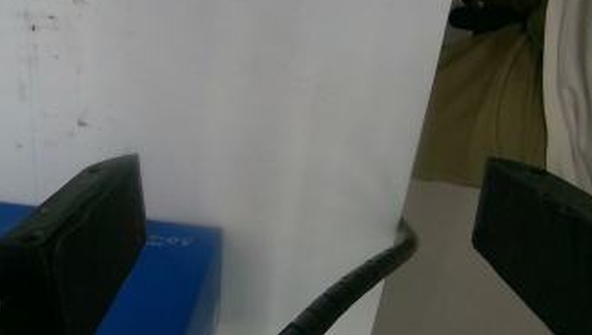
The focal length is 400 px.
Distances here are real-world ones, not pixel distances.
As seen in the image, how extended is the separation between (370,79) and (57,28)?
0.233 metres

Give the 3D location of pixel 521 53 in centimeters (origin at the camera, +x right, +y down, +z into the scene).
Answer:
(22.5, -11.4, 40.4)

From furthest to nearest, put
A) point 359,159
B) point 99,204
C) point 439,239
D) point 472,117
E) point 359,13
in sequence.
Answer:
point 439,239 > point 472,117 > point 359,159 > point 359,13 > point 99,204

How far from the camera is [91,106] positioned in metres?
0.293

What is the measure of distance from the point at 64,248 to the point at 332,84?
247 mm

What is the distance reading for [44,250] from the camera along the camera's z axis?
0.193 feet

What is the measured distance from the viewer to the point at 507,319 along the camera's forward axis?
1.165 metres

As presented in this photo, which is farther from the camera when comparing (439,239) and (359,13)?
(439,239)

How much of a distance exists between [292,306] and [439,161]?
217mm

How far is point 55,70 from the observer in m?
0.284

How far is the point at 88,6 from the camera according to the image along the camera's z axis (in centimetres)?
26.9

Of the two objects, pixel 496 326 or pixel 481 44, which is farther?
pixel 496 326

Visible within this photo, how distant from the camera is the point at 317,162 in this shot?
309mm

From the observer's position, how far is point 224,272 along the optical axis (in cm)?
34.0

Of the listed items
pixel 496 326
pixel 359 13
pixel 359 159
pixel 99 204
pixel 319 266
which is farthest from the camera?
pixel 496 326

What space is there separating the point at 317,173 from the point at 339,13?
0.120 meters

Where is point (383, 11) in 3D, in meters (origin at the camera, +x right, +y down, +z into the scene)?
(0.061, -0.108, 0.274)

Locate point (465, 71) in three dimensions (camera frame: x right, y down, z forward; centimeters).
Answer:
(17.5, -9.9, 41.6)

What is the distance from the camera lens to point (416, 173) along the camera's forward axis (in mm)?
452

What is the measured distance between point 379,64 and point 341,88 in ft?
0.104

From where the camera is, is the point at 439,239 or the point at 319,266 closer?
the point at 319,266

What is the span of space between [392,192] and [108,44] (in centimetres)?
24.3

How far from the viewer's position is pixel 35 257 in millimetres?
59
